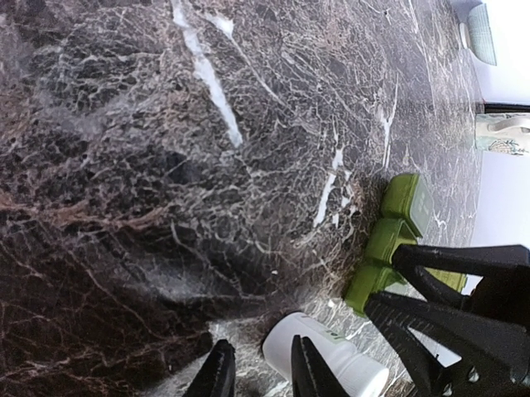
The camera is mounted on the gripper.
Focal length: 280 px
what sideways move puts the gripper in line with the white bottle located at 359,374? Right by 0.034 m.
